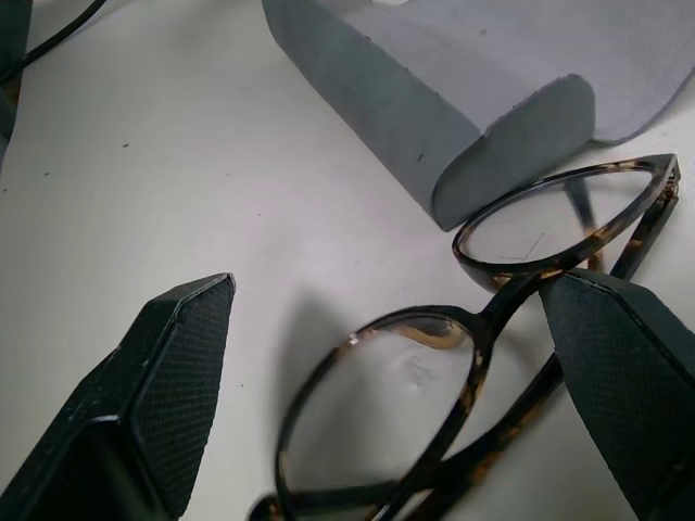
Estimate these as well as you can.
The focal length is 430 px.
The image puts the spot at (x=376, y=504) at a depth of 9.3 cm.
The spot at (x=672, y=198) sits 12.1 cm from the camera.
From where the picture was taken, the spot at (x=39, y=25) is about 33.1 cm away.
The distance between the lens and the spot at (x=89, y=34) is 30.6 cm.
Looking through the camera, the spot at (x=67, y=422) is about 5.5 cm away.
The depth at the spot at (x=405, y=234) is 13.8 cm.
